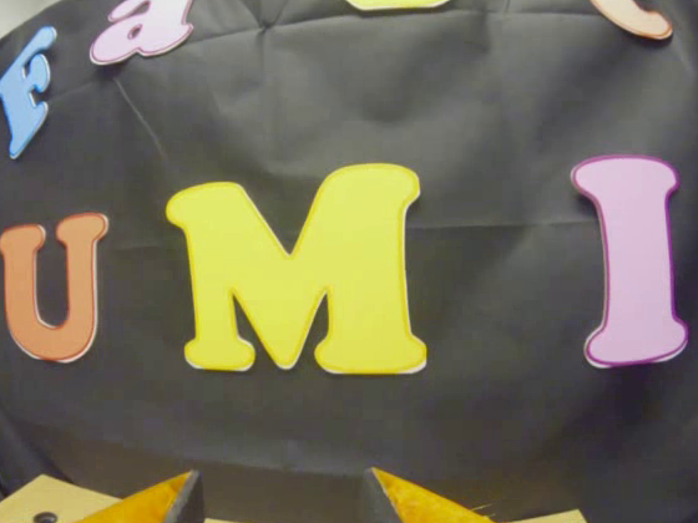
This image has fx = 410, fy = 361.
the surface at column 276, row 507 vs the surface at column 608, row 264 nearer: the surface at column 608, row 264
the surface at column 177, row 453 vs the surface at column 499, row 345 nearer: the surface at column 499, row 345
the surface at column 470, row 466 z distance from camera: 47.7 centimeters
distance from camera to the surface at column 353, row 176: 49.8 centimeters
the surface at column 210, row 324 camera range: 53.1 centimeters
point-to-point distance the surface at column 210, row 324–the surface at column 470, row 466: 44.4 centimeters
